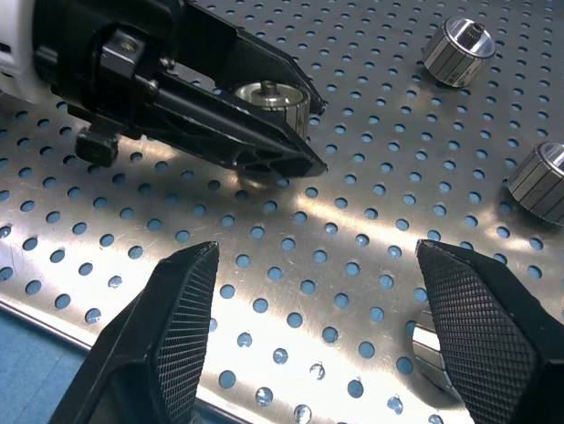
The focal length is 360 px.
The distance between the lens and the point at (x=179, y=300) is 0.072 m.
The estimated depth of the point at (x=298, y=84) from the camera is 0.172 m.
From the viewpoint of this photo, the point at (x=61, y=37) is 0.108 m away.
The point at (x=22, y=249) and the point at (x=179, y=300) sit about 0.126 m from each other.
